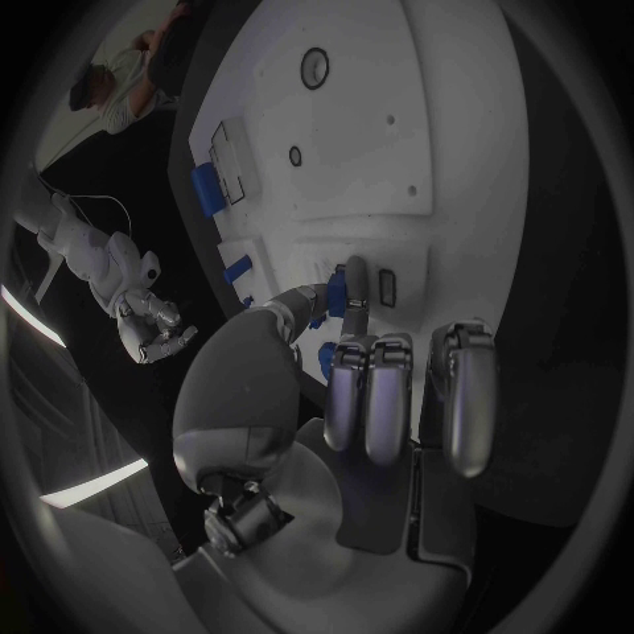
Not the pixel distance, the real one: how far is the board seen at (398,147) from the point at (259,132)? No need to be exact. 5 inches
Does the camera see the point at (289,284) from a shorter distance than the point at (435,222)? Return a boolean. false
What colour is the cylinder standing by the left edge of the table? The cylinder is blue.
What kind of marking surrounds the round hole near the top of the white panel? A dark ring outline
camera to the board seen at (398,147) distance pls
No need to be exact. 3 inches
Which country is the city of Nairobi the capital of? Kenya
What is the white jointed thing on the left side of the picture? A robot arm with a hand
